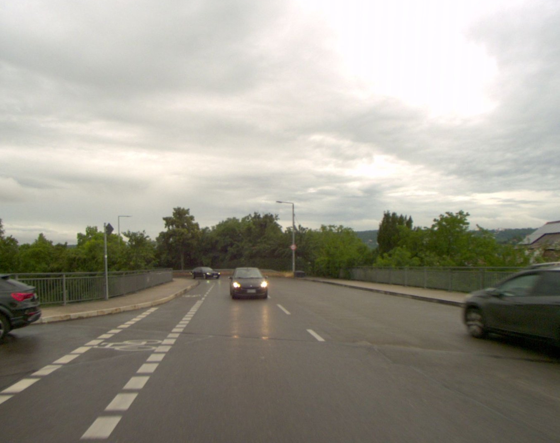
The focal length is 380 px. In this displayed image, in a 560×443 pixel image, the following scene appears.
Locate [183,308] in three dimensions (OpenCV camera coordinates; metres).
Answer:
(-3.87, 3.41, 14.12)

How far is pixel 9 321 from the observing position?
6.88 m

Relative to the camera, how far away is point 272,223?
52503mm

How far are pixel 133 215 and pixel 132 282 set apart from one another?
102ft

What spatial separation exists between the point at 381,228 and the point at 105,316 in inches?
1243

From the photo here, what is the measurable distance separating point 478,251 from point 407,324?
80.8ft

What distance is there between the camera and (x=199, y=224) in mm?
57955

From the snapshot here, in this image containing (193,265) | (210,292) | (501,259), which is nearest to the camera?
(210,292)

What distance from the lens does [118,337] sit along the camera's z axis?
8376 millimetres

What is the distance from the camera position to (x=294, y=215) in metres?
43.2

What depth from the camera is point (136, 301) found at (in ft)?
51.1

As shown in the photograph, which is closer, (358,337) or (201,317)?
(358,337)

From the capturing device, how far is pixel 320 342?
307 inches

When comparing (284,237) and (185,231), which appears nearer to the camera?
(284,237)

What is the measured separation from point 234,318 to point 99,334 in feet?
13.3

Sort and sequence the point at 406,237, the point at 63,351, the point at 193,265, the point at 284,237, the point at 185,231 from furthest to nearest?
the point at 193,265 > the point at 185,231 > the point at 284,237 > the point at 406,237 > the point at 63,351

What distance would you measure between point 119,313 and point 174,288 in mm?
12557

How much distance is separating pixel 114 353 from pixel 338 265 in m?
31.7

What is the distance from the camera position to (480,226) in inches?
1340

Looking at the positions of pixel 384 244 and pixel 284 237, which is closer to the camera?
pixel 384 244

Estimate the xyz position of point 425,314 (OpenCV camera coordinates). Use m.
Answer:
(4.59, 3.06, 12.79)

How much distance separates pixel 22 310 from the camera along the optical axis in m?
7.16

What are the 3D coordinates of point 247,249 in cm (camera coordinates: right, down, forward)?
(-508, 404, 5440)
